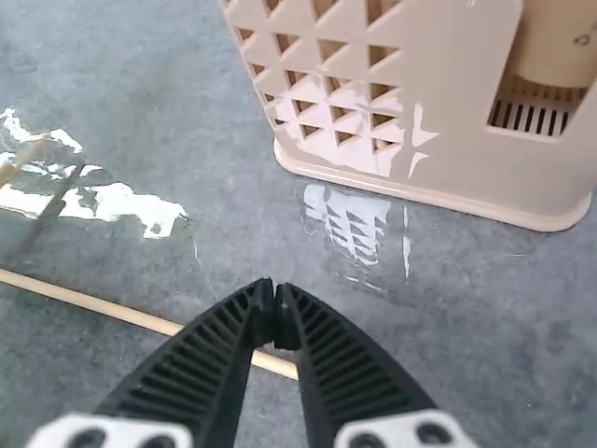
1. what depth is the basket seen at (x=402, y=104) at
14.2 cm
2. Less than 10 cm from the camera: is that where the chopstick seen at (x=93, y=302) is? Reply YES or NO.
NO
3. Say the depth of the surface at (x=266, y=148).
22.3 cm
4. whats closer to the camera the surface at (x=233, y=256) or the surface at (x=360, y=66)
the surface at (x=360, y=66)
